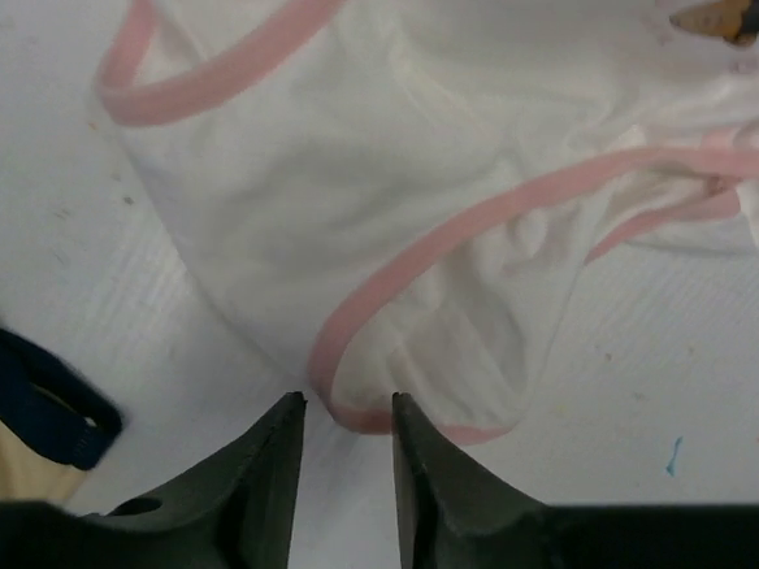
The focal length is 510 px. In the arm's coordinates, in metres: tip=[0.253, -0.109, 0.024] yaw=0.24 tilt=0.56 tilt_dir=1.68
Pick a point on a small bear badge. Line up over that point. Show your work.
Small bear badge: at (737, 22)
Where the gripper would land: (347, 382)
Error right in the picture ≈ 0.112 m
Error up in the picture ≈ 0.106 m
Picture right, in the arm's axes = (cos(yaw), sin(yaw)) = (cos(0.24), sin(0.24)) = (0.971, 0.238)
Picture up, in the arm's axes = (-sin(yaw), cos(yaw)) = (-0.238, 0.971)
Move = error right * picture right + error up * picture up = 0.112 * (0.971, 0.238) + 0.106 * (-0.238, 0.971) = (0.084, 0.130) m
Goal = tip + move = (0.253, -0.109) + (0.084, 0.130) = (0.337, 0.021) m
Distance to move = sqrt(0.084^2 + 0.130^2) = 0.155 m
Lined up already (within 0.02 m)? 0.155 >= 0.02, so no
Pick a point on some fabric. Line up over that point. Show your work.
Fabric: at (387, 182)
Where the gripper would land: (347, 382)
Error right in the picture ≈ 0.012 m
Error up in the picture ≈ 0.061 m
Picture right, in the arm's axes = (cos(yaw), sin(yaw)) = (cos(0.24), sin(0.24)) = (0.971, 0.238)
Picture up, in the arm's axes = (-sin(yaw), cos(yaw)) = (-0.238, 0.971)
Move = error right * picture right + error up * picture up = 0.012 * (0.971, 0.238) + 0.061 * (-0.238, 0.971) = (-0.003, 0.062) m
Goal = tip + move = (0.253, -0.109) + (-0.003, 0.062) = (0.250, -0.047) m
Distance to move = sqrt((-0.003)^2 + 0.062^2) = 0.062 m
Lined up already (within 0.02 m)? 0.062 >= 0.02, so no
